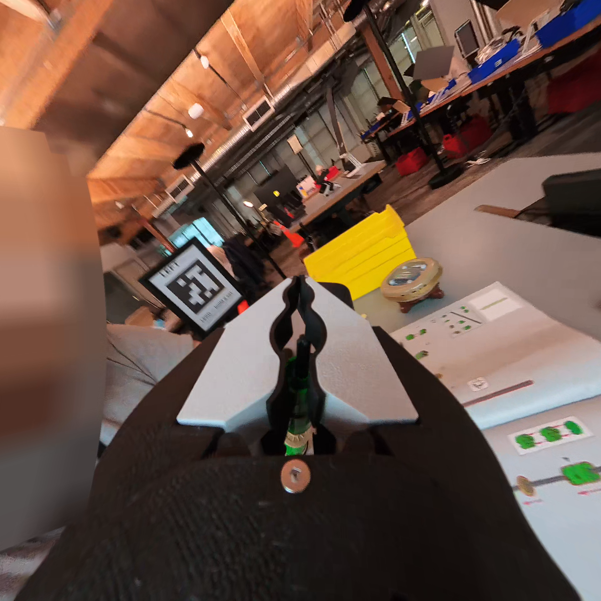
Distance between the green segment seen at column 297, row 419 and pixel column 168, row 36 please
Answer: The green segment seen at column 297, row 419 and pixel column 168, row 36 sit about 3.353 metres from each other.
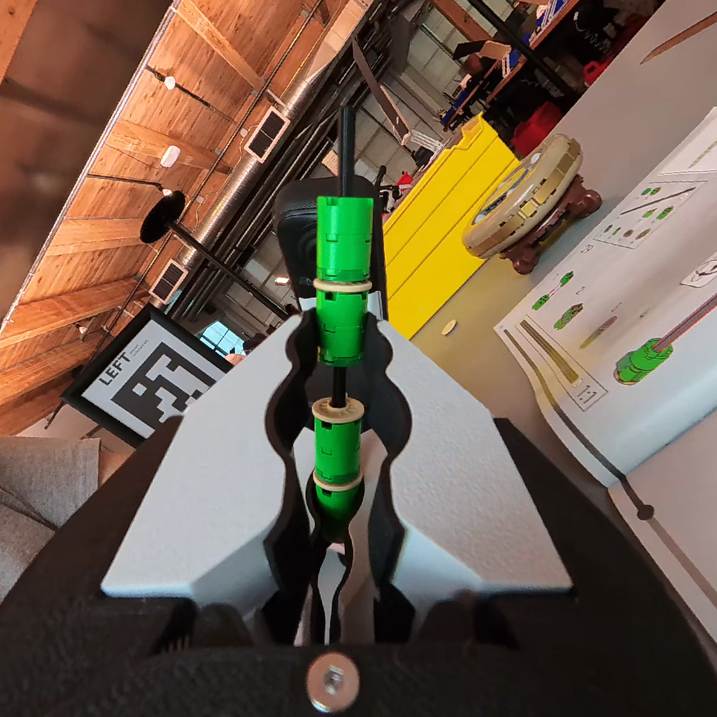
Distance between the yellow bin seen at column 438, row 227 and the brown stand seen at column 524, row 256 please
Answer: The yellow bin seen at column 438, row 227 and the brown stand seen at column 524, row 256 sit about 0.140 metres from each other.
